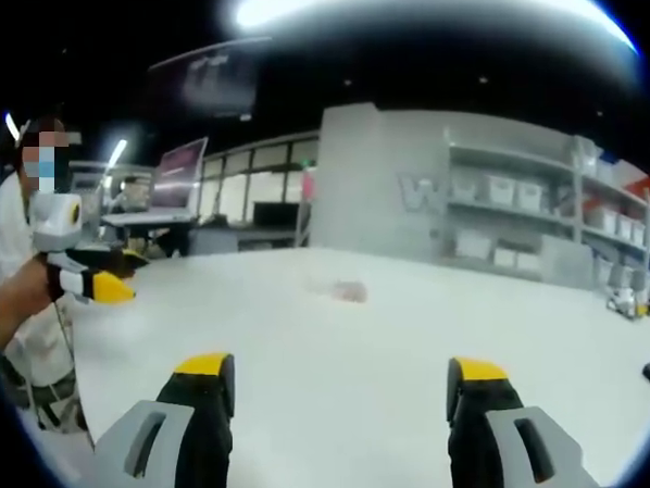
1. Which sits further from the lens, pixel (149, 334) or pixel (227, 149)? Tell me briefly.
Pixel (227, 149) is farther.
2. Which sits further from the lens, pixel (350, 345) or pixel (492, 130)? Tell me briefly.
Pixel (492, 130) is farther.
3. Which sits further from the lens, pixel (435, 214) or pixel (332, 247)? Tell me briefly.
Pixel (332, 247) is farther.
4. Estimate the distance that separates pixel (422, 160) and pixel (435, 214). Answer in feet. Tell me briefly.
Straight line: 2.4 ft.
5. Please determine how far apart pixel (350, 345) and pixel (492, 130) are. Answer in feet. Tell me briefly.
It's about 10.8 ft.
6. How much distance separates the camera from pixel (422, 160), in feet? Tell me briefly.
Somewhere near 8.6 ft.
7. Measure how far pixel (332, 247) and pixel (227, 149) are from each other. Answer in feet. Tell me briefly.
That's roughly 11.5 ft.
